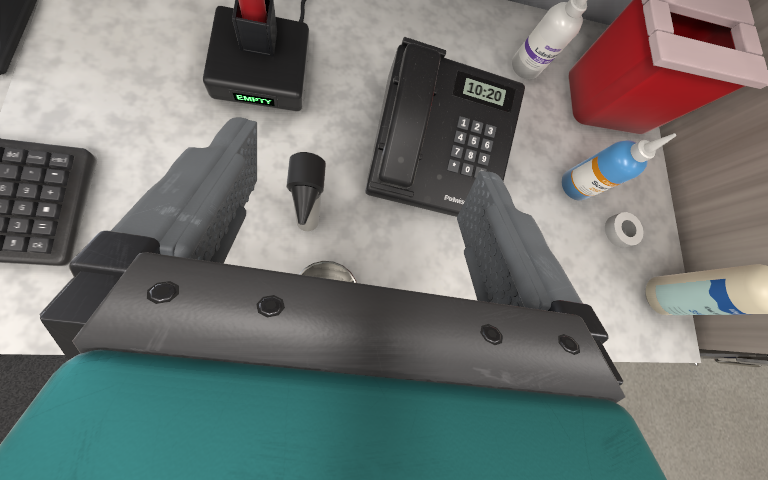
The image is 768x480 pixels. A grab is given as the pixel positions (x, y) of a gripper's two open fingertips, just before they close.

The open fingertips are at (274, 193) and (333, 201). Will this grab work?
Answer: Yes

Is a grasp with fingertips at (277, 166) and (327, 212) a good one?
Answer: Yes

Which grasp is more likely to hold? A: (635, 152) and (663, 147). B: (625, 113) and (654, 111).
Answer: A

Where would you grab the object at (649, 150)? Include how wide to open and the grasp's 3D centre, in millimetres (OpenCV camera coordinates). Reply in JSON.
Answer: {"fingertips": [[634, 130], [657, 168]], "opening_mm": 55, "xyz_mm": [328, -113, 422]}

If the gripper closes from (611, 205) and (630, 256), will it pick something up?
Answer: Yes

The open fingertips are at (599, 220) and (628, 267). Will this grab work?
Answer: No

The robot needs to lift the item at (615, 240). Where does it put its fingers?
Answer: [[611, 209], [629, 252]]

